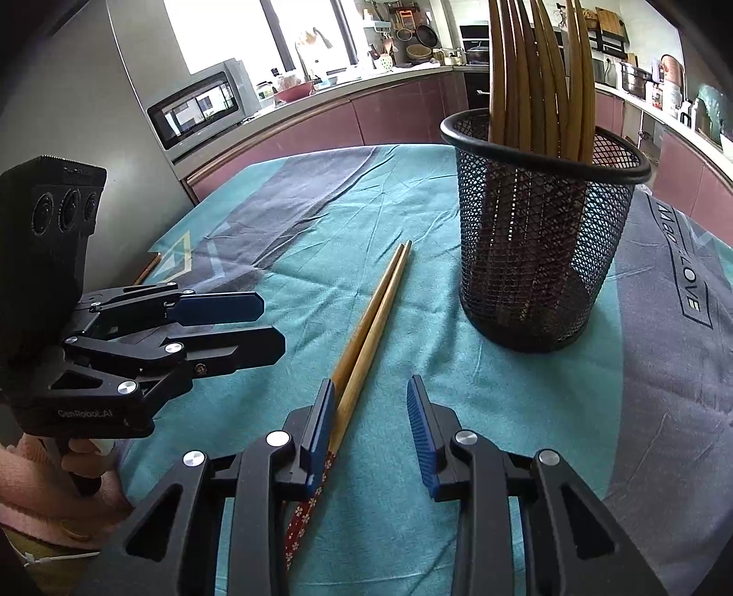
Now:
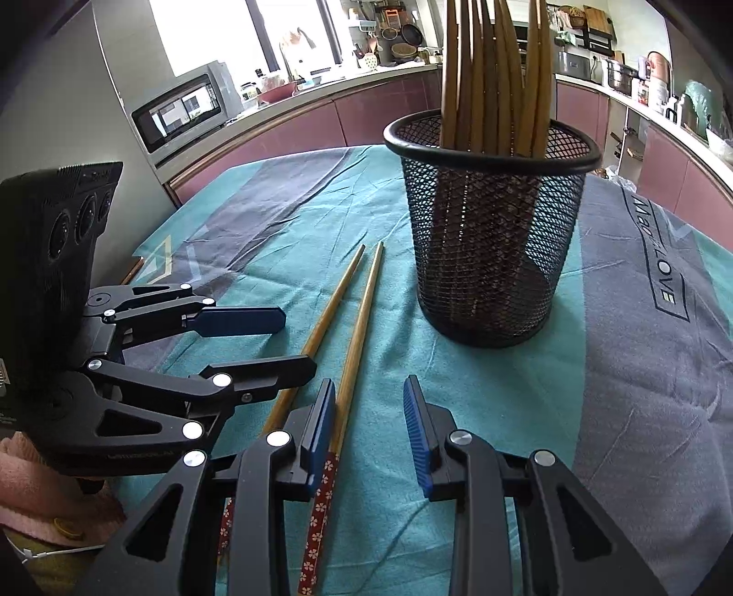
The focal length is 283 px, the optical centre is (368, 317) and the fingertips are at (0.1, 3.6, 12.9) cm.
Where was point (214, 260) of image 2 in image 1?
[238, 257]
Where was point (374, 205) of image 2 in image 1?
[407, 205]
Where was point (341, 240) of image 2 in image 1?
[375, 239]
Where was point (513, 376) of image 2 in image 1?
[557, 382]
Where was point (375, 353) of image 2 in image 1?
[420, 357]
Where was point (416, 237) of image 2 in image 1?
[464, 237]
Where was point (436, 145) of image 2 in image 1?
[489, 142]
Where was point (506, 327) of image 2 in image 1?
[553, 332]
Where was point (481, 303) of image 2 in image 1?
[532, 307]
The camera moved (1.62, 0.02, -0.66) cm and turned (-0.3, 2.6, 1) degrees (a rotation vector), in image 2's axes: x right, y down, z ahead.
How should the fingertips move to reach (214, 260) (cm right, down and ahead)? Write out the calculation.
In image 1: (238, 257)
Lens distortion: too large to triangulate
Depth by eye: about 24.6 cm
Right of the camera: about -15.3 cm
Down from the camera: about -5.7 cm
Offset = (right, down, depth) - fingertips = (-15.3, -5.7, 24.6) - (0.1, 3.6, 12.9) = (-15.4, -9.3, 11.7) cm
Between the fingers? no
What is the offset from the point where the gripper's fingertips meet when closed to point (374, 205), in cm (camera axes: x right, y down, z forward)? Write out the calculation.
In image 1: (407, 205)
Lens distortion: too large to triangulate
Depth by eye: about 23.9 cm
Right of the camera: about 0.5 cm
Down from the camera: about -10.0 cm
Offset = (right, down, depth) - fingertips = (0.5, -10.0, 23.9) - (0.1, 3.6, 12.9) = (0.4, -13.6, 11.0) cm
Between the fingers? no
